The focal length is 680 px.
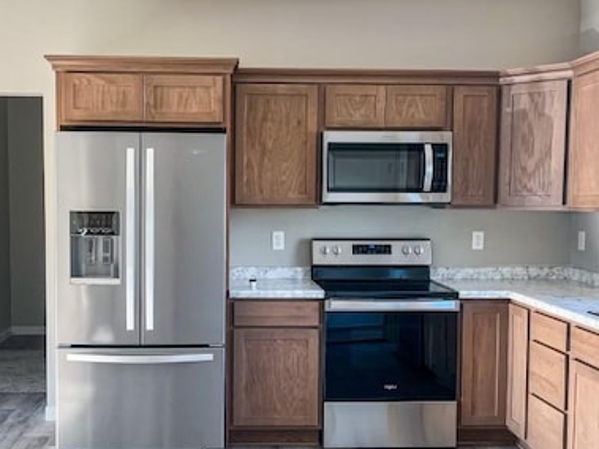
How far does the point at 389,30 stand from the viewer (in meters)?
4.34

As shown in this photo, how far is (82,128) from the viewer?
140 inches

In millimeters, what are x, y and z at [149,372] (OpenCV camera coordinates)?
(-795, 782, 3534)

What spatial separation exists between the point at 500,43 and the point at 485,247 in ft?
4.16

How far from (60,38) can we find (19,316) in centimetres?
373

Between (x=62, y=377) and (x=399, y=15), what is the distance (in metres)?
2.93

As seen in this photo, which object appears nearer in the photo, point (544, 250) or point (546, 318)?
point (546, 318)

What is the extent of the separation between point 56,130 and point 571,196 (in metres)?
2.84

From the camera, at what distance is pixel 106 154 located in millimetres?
3472

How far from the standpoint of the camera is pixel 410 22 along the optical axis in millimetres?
4354

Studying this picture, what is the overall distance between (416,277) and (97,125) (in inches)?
84.1

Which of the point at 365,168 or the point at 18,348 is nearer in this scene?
the point at 365,168

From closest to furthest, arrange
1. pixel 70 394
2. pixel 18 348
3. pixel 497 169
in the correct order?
pixel 70 394, pixel 497 169, pixel 18 348

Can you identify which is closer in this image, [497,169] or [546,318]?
[546,318]

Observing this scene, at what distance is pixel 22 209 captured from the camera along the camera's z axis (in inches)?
266

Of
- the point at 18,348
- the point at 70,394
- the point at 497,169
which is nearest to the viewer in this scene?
the point at 70,394

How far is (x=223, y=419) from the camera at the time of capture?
11.9 ft

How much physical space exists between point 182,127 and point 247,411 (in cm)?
160

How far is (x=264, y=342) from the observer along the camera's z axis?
12.3ft

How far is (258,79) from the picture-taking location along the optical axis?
3.94 metres

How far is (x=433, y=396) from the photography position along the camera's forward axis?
152 inches

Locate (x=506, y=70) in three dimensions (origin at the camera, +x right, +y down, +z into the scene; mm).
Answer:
(1197, -895, 4164)

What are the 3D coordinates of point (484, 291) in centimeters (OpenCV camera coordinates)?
(101, 37, 388)
